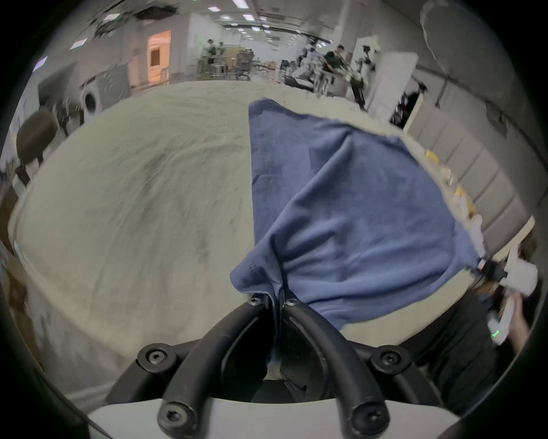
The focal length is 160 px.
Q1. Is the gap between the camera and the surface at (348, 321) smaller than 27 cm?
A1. Yes.

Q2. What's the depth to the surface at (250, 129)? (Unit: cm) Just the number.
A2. 25.5

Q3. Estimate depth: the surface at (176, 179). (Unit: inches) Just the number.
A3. 6.5

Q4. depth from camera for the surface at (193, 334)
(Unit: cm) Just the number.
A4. 9.3

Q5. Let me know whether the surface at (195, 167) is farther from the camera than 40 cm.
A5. No.

